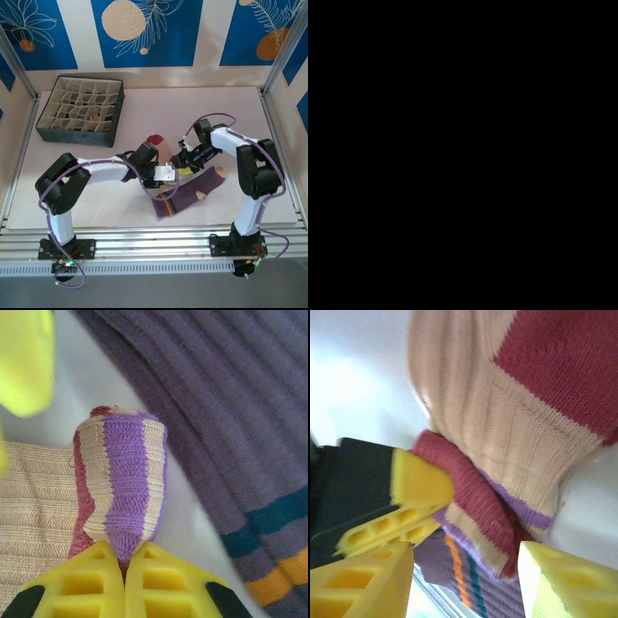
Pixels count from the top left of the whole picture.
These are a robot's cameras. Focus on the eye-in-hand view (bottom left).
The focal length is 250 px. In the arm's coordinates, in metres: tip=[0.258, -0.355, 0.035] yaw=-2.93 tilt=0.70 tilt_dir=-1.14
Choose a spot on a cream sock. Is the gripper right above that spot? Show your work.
Cream sock: at (120, 470)
Going straight down, the gripper lands at: (129, 554)
Offset right in the picture ≈ 0.001 m
Offset up in the picture ≈ 0.030 m
Picture right, in the arm's axes = (cos(yaw), sin(yaw)) = (cos(-2.93), sin(-2.93)) = (-0.978, -0.210)
Picture up, in the arm's axes = (-sin(yaw), cos(yaw)) = (0.210, -0.978)
Move = offset right * picture right + offset up * picture up = 0.001 * (-0.978, -0.210) + 0.030 * (0.210, -0.978) = (0.005, -0.030) m
Target = tip + move = (0.258, -0.355) + (0.005, -0.030) = (0.263, -0.385) m
Length of the move = sqrt(0.005^2 + (-0.030)^2) = 0.030 m
Lined up (within 0.02 m)? 0.030 >= 0.02, so no
